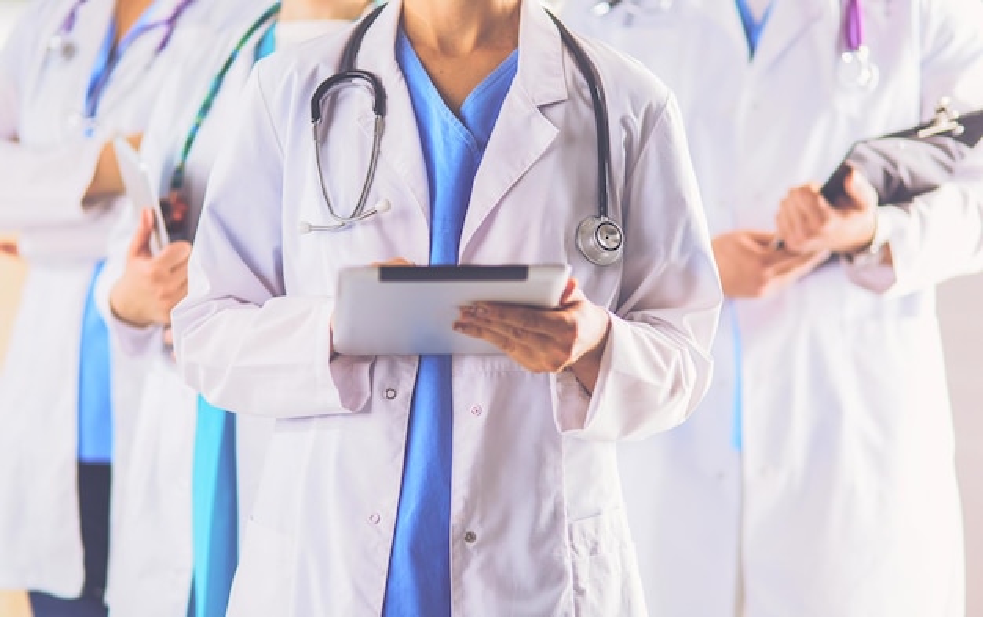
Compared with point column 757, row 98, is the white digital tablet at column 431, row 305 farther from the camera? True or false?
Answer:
False.
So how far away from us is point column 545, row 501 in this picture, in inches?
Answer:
Approx. 75.2 in.
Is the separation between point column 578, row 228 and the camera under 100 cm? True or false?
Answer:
False.
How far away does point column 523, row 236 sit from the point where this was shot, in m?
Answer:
Approx. 1.944 m.
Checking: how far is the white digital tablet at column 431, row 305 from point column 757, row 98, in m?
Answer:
Approx. 0.962 m.
